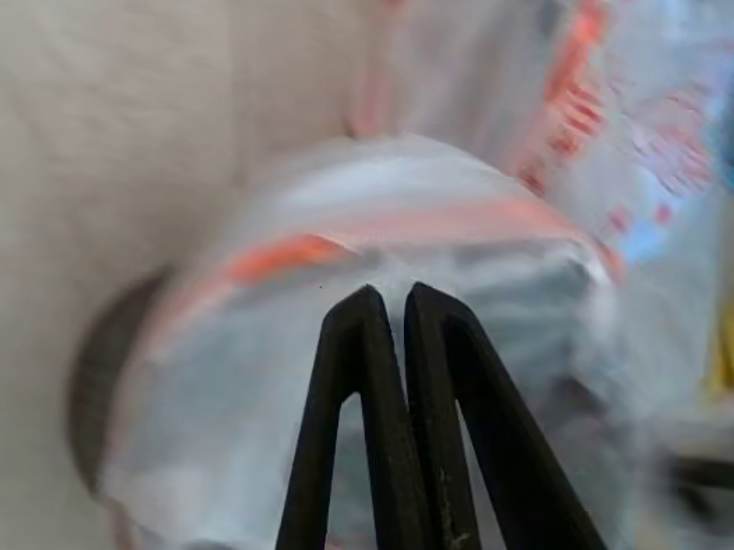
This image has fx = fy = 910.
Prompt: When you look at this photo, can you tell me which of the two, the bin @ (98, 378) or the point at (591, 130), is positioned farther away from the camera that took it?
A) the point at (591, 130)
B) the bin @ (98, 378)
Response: B

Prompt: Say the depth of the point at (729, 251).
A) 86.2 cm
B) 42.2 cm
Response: A

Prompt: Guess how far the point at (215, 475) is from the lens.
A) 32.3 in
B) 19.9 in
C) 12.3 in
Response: C

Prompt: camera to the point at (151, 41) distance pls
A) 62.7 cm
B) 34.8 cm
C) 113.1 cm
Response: A

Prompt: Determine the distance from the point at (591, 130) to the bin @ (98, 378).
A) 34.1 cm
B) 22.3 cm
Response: A

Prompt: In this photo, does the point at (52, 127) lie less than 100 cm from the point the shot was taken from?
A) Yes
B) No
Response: A

